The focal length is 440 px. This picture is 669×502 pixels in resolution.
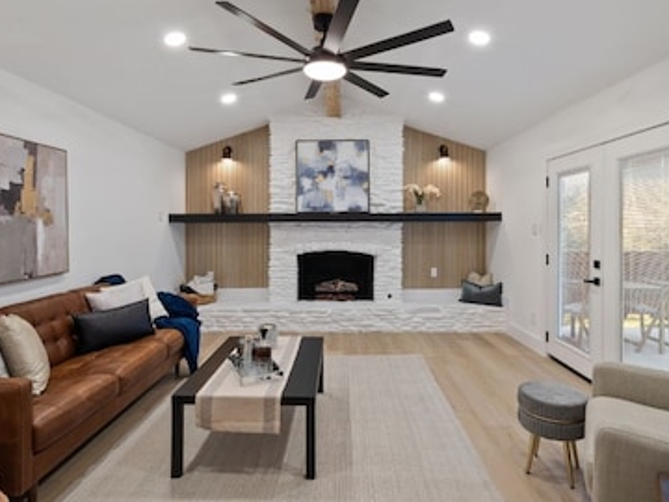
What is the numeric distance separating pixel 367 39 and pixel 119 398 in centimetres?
322

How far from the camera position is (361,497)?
91.6 inches

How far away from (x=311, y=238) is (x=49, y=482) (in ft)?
14.0

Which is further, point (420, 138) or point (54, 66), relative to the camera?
point (420, 138)

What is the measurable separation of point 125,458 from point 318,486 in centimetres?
119

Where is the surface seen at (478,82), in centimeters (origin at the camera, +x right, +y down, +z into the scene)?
(138, -163, 417)

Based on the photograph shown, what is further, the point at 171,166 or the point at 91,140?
the point at 171,166

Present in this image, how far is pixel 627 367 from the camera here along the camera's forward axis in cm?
241

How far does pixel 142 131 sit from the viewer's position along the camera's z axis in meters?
5.22

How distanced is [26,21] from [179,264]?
4206 mm

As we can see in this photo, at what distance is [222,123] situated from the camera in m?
5.83

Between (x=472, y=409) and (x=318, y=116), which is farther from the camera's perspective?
(x=318, y=116)

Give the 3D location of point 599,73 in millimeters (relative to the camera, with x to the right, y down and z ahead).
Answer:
(2060, -1394, 3375)

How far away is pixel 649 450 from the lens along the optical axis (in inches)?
64.0

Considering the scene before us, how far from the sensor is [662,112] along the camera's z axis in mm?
2981

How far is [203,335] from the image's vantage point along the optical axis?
5.61 meters

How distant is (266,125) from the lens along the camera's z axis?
253 inches

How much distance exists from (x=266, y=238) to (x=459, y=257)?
287cm

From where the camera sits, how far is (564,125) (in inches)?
168

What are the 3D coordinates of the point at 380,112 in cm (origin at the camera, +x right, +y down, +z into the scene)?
(64, -198, 616)

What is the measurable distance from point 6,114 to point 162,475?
2.69m

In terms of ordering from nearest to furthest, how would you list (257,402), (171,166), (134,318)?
(257,402) → (134,318) → (171,166)

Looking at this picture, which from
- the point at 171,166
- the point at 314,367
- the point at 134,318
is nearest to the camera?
the point at 314,367
